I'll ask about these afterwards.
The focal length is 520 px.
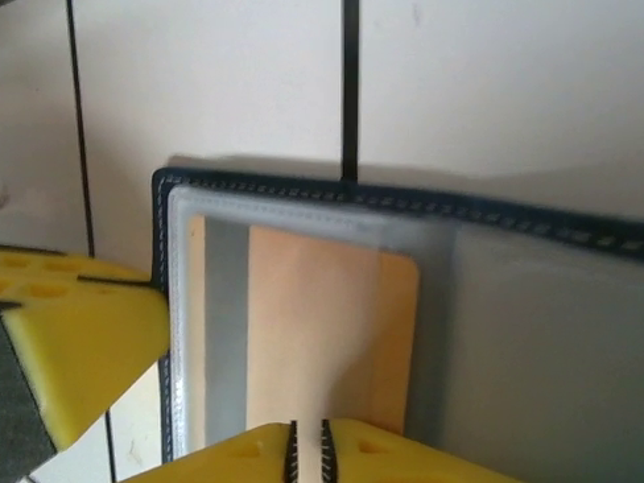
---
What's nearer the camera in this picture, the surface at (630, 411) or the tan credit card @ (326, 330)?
The surface at (630, 411)

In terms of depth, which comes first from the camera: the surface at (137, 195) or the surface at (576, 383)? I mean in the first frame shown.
The surface at (576, 383)

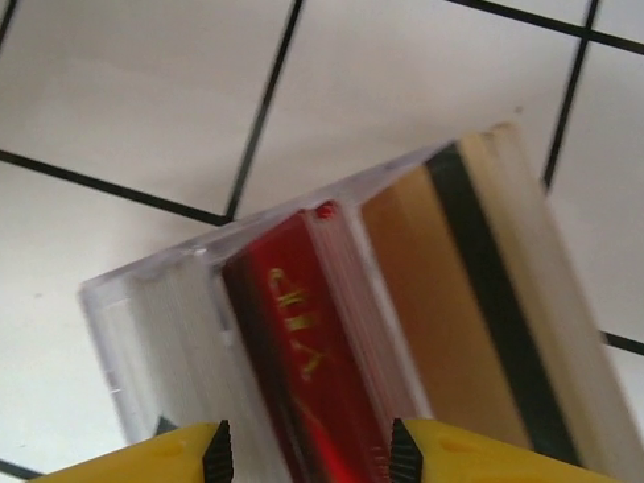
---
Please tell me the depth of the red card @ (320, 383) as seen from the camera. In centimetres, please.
11.5cm

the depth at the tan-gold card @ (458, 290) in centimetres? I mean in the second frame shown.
10.7cm

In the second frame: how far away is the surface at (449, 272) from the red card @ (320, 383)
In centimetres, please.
3.7cm

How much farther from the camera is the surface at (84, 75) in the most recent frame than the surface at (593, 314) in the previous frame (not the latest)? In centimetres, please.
10.4cm

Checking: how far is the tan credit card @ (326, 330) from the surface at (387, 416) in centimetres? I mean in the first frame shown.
2.0cm

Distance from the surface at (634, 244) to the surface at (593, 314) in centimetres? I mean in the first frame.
1.2cm

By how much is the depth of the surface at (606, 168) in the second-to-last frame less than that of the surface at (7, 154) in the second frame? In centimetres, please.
10.4cm

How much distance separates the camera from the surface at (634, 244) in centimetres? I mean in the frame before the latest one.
7.4cm

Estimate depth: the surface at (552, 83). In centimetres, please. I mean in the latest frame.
18.4cm

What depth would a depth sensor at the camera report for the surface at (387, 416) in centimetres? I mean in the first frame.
10.1cm

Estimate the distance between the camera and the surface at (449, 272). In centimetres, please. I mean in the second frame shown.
10.7cm

